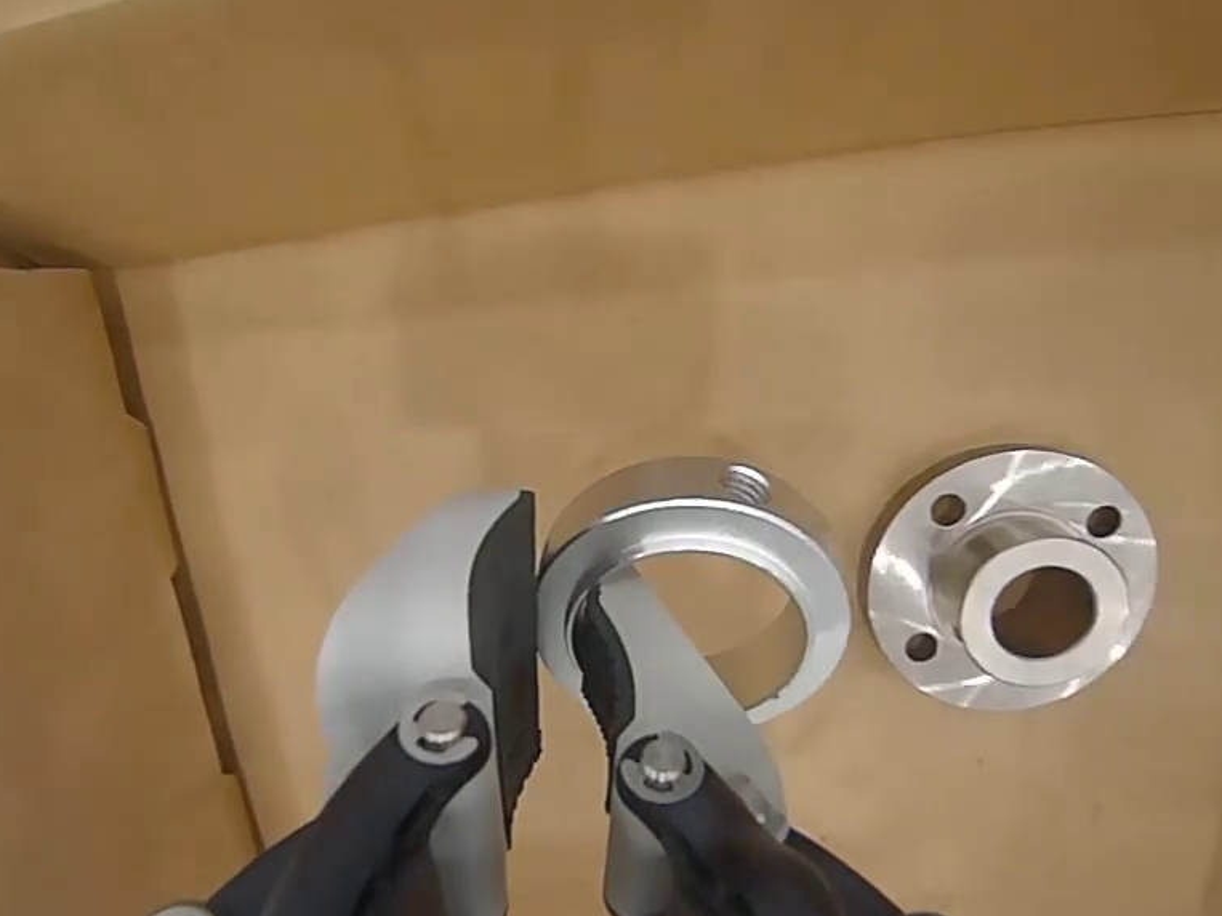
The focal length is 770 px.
Operator: If the image were flipped top-to-bottom, would the silver flange at pixel (1009, 583) lie to the left or right of the round metal flange at pixel (718, 506)?
Robot: Right.
Operator: If the image's left-right axis were reversed, which side of the round metal flange at pixel (718, 506) would the silver flange at pixel (1009, 583) be on: right or left?
Robot: Left.
